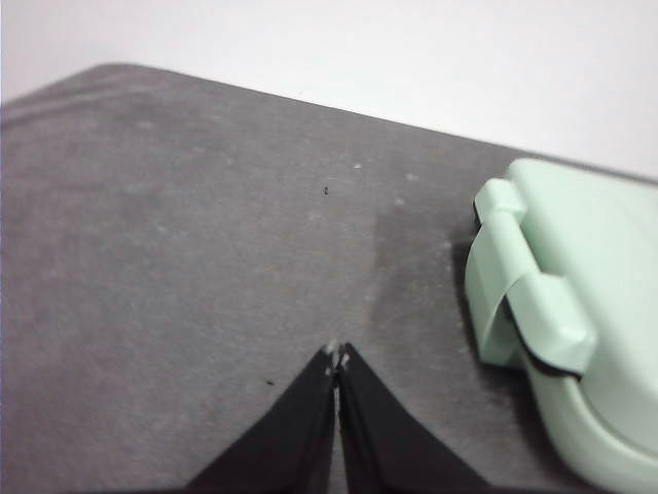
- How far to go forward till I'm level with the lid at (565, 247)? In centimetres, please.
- 14.6 cm
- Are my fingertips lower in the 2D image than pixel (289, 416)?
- No
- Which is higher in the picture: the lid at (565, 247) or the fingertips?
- The lid at (565, 247)
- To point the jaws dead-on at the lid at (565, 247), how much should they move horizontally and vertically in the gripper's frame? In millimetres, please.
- Right by 130 mm, down by 23 mm
